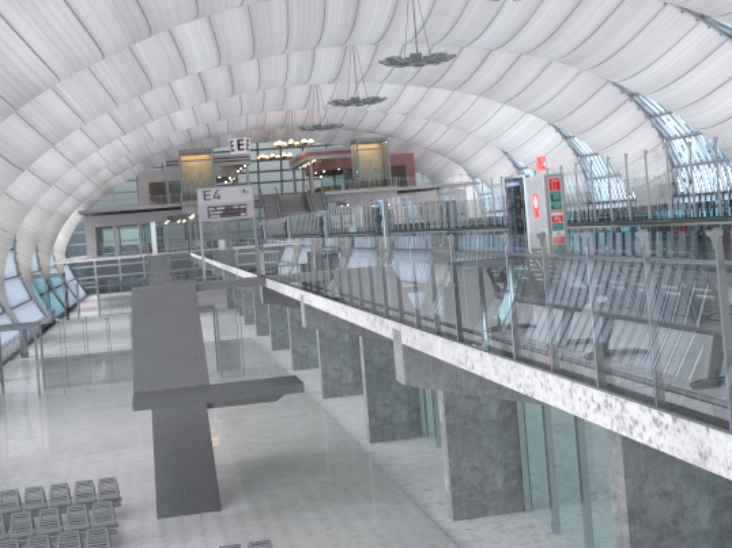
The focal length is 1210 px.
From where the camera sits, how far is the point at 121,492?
31009mm

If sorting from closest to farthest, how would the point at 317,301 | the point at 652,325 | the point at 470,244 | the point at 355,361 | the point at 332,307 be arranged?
1. the point at 652,325
2. the point at 470,244
3. the point at 332,307
4. the point at 317,301
5. the point at 355,361

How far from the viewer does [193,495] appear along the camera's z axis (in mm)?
28608

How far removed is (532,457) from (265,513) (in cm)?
632

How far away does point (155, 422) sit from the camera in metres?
32.0

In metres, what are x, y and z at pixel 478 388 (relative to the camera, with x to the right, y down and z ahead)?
(1.40, 1.41, 15.03)

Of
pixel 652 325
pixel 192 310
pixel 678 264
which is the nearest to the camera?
pixel 678 264

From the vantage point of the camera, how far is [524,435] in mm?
25295

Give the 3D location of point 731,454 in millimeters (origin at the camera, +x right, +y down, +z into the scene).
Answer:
(1908, 946, 6261)

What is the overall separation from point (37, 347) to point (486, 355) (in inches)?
1743

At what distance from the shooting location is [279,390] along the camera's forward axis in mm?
26318

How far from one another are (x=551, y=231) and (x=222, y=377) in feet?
118

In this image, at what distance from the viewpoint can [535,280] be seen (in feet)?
30.4

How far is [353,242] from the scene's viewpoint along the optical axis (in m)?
17.8

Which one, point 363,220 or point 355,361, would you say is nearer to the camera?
point 355,361

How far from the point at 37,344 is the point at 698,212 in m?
37.9

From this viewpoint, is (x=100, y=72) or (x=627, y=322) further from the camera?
(x=100, y=72)

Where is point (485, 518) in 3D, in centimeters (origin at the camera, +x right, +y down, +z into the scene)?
(249, 508, 2536)

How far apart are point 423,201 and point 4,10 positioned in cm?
1640

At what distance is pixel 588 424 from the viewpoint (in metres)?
21.3

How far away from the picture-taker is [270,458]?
33.7 metres

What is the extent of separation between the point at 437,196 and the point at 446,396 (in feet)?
49.0

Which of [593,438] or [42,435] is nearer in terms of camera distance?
[593,438]
